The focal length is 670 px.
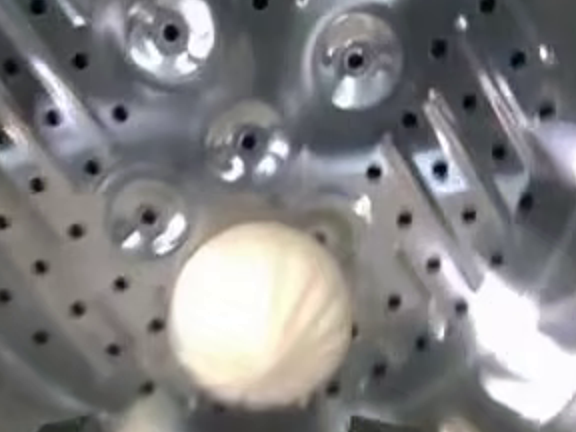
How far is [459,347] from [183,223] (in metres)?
0.134

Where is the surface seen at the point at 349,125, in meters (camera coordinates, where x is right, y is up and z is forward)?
(0.023, 0.036, 0.276)

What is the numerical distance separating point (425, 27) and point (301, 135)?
6.1 cm

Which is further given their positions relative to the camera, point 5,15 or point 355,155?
point 355,155

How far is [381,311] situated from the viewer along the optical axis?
0.985 ft

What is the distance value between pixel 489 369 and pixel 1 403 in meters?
0.205

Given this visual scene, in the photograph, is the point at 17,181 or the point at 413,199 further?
the point at 413,199

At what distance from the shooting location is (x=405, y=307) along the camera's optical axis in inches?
11.84

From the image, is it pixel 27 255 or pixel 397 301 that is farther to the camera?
pixel 397 301

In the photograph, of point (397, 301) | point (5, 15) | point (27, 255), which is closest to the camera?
point (5, 15)

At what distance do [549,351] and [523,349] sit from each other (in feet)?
0.041

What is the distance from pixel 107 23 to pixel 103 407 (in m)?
0.167

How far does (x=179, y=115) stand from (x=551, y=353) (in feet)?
0.573

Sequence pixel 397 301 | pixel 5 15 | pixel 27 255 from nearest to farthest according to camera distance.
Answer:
pixel 5 15 → pixel 27 255 → pixel 397 301

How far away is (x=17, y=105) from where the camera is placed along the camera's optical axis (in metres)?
0.256

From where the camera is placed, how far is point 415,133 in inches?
11.06

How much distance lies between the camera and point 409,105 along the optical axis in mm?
278

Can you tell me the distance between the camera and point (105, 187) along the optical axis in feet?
0.887

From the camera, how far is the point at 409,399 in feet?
0.985

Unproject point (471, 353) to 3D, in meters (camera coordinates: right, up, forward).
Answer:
(0.080, -0.061, 0.301)

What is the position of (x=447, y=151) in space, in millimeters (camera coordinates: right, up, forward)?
(63, 26, 285)

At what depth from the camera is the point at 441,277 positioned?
0.299m

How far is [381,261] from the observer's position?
294 mm
